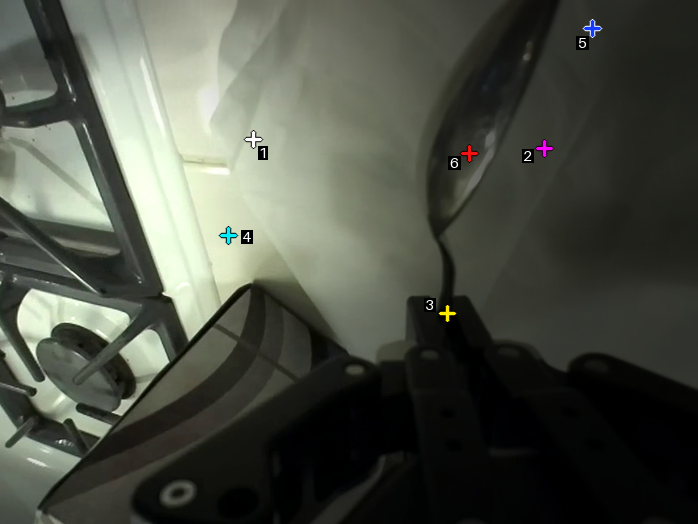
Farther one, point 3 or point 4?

Point 4 is farther.

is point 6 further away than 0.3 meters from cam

no

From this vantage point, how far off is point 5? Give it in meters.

About 0.153 meters.

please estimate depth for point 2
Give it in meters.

About 0.176 meters from the camera.

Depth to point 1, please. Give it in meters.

0.220 meters from the camera.

